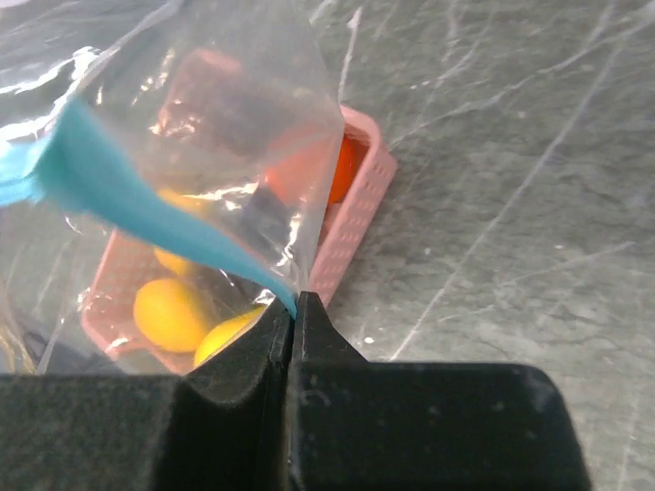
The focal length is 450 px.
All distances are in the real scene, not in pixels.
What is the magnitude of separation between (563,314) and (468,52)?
22.5 cm

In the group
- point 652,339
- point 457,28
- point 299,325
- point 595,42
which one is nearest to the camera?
point 299,325

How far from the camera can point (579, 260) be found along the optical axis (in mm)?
333

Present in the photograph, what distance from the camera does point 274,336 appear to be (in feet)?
0.325

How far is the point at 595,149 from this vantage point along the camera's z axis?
0.332 m

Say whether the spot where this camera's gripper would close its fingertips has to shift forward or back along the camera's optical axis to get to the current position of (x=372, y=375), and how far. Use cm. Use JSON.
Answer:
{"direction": "back", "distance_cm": 11.6}

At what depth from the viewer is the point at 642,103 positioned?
0.321 metres

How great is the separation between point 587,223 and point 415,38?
0.695 feet

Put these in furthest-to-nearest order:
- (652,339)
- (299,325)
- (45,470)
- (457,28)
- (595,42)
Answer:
(457,28) → (595,42) → (652,339) → (299,325) → (45,470)

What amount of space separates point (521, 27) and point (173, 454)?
0.410 meters

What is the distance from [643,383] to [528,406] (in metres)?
0.360

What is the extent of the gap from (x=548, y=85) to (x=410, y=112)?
10.8cm

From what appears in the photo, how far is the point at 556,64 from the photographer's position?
34.5cm

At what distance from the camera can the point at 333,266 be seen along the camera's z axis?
36.8cm

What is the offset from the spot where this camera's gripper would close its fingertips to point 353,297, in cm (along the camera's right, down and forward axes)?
(3.3, 2.9, 25.7)

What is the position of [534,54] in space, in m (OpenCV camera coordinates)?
(0.163, -0.151, 0.351)

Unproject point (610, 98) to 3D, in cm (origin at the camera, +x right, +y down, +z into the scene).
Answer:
(20.8, -10.8, 32.9)

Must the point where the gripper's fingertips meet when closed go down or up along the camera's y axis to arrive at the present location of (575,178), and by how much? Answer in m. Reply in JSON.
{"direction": "up", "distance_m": 0.069}

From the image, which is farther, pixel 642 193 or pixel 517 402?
pixel 642 193

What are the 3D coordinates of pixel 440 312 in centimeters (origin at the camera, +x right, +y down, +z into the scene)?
(9.4, 5.6, 37.4)

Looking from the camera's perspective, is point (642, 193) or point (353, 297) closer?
point (642, 193)

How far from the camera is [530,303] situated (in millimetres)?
346

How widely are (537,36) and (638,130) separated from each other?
0.344 feet

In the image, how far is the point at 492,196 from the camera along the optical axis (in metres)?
0.361

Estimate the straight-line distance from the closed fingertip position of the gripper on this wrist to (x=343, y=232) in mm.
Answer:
197

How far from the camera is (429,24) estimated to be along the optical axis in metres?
0.387

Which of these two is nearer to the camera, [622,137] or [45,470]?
[45,470]
